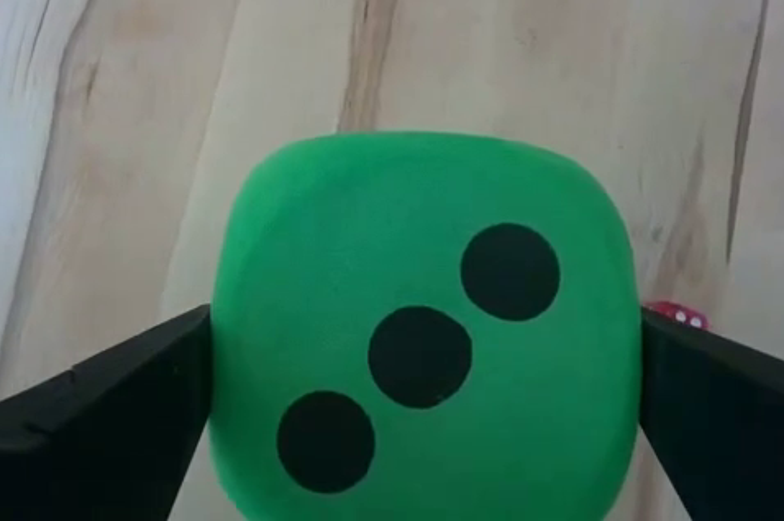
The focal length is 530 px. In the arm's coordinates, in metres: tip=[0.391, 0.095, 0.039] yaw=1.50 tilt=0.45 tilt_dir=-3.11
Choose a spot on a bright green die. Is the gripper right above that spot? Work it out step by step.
Bright green die: pixel (420, 325)
Where the gripper would land: (421, 322)
Error right in the picture ≈ 0.000 m
Error up in the picture ≈ 0.001 m
Picture right, in the arm's axes = (cos(yaw), sin(yaw)) = (cos(1.50), sin(1.50)) = (0.071, 0.997)
Picture up, in the arm's axes = (-sin(yaw), cos(yaw)) = (-0.997, 0.071)
Move = error right × picture right + error up × picture up = 0.000 × (0.071, 0.997) + 0.001 × (-0.997, 0.071) = (-0.001, 0.000) m
New position = tip + move = (0.391, 0.095) + (-0.001, 0.000) = (0.390, 0.095) m
Length of the move = √((-0.001)² + 0.000²) = 0.001 m
Lined up (within 0.02 m)? 0.001 < 0.02, so yes
